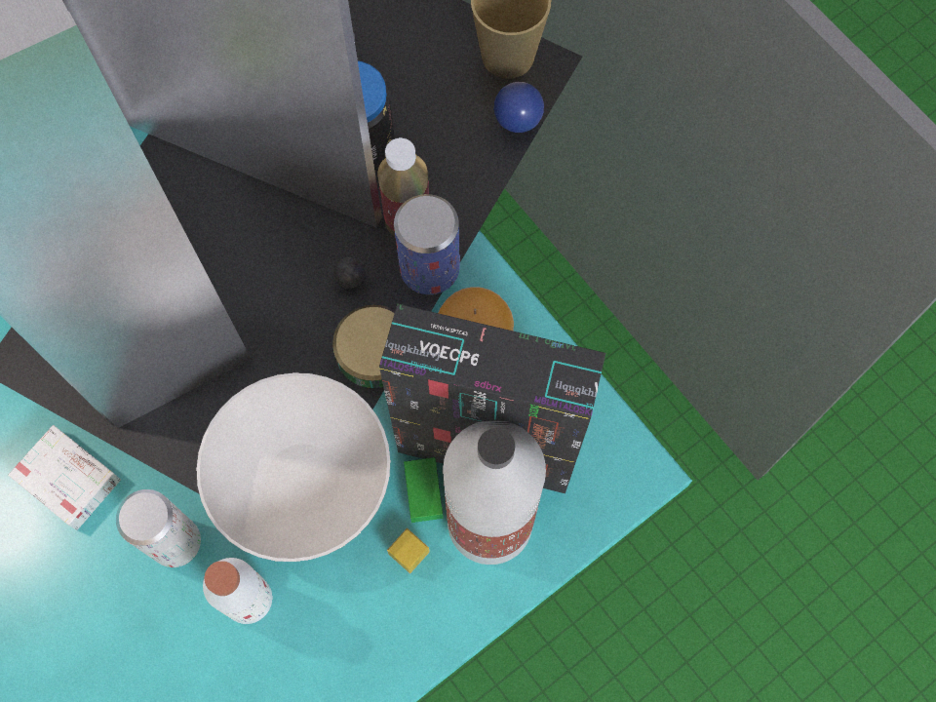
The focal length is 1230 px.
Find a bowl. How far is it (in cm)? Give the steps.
Position in the image: (292, 467)
Opposite edges: (197, 467), (389, 467)
Span in pixels = 389 - 197 = 192 px
Real span ≈ 19.1 cm
Depth = focal length × real span / span in pixels = 1230 × 19.1 / 192 = 122.4 cm
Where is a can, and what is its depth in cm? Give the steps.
Position in the image: (427, 244)
Opposite edges: (397, 244), (458, 244)
Span in pixels = 458 - 397 = 61 px
Real span ≈ 6.3 cm
Depth = focal length × real span / span in pixels = 1230 × 6.3 / 61 = 127.0 cm
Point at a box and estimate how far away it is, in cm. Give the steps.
Position in the image: (64, 478)
Opposite edges: (30, 449), (97, 504)
Span in pixels = √((97 - 30)² + (504 - 449)²) = 87 px
Real span ≈ 9.1 cm
Depth = focal length × real span / span in pixels = 1230 × 9.1 / 87 = 128.7 cm
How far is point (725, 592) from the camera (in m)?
2.096
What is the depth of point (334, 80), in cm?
110.1
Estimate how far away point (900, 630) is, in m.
2.075
